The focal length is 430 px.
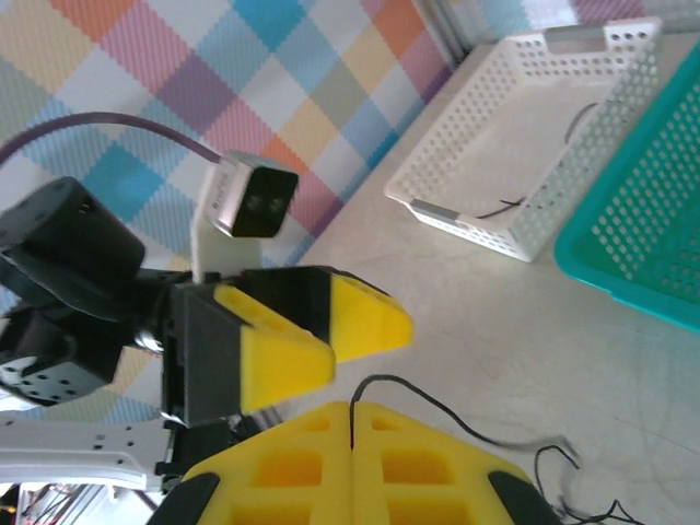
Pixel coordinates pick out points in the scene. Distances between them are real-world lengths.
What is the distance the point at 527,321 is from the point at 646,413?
0.13 metres

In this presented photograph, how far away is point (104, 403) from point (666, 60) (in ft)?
3.17

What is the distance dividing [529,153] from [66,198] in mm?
529

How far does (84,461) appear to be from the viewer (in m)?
0.42

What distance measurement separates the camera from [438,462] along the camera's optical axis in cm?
7.0

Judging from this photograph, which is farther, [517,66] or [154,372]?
[154,372]

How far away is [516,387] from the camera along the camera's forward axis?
41.8cm

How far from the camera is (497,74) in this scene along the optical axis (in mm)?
613

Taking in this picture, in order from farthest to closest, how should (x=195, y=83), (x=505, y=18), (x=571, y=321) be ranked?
(x=505, y=18)
(x=195, y=83)
(x=571, y=321)

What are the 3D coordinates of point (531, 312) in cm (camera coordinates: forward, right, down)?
(45.1, 19.6, 5.1)

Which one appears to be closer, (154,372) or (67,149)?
(67,149)

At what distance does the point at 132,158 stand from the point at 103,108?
0.243 feet

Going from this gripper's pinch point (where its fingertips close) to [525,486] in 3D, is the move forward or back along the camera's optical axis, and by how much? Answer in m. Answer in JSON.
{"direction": "back", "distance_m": 0.033}

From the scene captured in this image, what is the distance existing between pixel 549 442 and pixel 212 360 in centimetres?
33.1

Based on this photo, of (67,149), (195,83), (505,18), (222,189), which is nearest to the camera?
(222,189)

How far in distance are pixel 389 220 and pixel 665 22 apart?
0.43m

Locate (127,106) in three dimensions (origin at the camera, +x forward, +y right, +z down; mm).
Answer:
(602, -307, -222)

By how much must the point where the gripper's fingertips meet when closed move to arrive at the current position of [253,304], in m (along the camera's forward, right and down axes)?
(0.097, -0.042, -0.017)

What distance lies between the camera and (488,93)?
0.62 metres

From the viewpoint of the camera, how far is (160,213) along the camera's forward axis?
67.6 centimetres

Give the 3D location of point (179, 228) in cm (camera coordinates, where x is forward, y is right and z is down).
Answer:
(69.8, -26.9, -5.9)

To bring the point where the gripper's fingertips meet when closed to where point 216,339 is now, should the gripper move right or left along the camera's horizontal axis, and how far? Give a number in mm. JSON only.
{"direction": "left", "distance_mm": 53}

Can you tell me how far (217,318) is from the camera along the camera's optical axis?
0.17m

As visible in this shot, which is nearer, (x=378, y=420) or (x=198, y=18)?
(x=378, y=420)

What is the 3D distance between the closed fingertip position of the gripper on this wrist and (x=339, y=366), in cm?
49.3

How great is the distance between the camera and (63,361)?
0.867 feet

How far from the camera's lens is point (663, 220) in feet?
1.28
